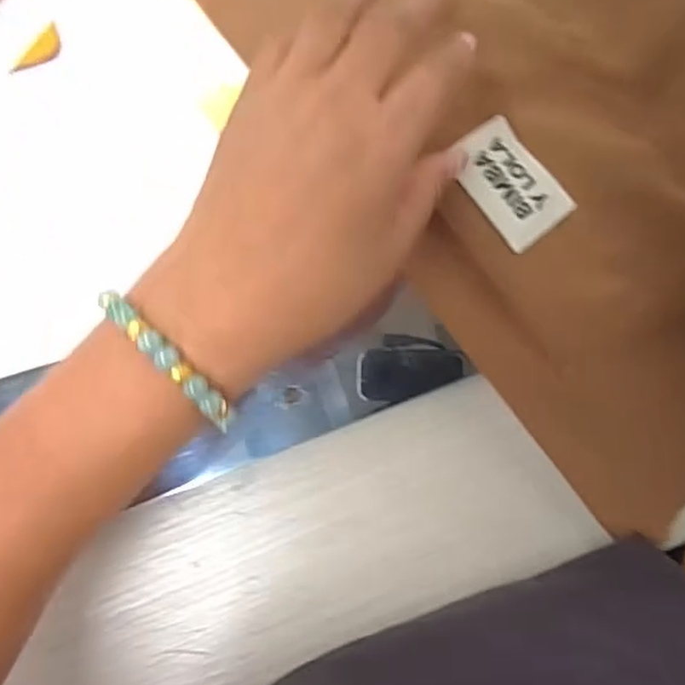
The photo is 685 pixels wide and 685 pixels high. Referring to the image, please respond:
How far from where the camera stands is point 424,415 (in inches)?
12.54

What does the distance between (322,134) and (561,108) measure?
156mm

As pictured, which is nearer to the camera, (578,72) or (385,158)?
(385,158)

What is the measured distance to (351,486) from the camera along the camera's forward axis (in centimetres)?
32.7

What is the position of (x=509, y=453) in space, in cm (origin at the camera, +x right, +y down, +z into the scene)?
(8.0, 5.2, 31.3)

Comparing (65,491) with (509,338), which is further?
(509,338)

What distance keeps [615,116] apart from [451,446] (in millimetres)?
183

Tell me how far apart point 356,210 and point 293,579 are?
0.188 m

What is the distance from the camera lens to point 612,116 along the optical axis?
1.014 ft

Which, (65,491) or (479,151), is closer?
(65,491)

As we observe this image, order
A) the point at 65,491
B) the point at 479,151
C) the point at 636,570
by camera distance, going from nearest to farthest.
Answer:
1. the point at 65,491
2. the point at 636,570
3. the point at 479,151

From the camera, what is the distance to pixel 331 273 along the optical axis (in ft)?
0.741

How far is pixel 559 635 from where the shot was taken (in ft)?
0.801

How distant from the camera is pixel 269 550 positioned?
328 millimetres

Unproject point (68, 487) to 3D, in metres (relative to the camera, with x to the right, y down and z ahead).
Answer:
(-0.082, 0.043, 0.219)

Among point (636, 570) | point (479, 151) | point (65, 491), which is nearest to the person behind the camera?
point (65, 491)

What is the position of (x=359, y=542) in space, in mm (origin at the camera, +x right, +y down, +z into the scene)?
(10, 94, 326)

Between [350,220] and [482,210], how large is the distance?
103 mm

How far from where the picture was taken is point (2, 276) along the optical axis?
33.0 centimetres

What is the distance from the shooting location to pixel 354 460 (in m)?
0.326

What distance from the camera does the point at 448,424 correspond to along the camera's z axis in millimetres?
318

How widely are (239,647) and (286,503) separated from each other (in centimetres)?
6.6

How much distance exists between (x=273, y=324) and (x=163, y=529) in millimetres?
152
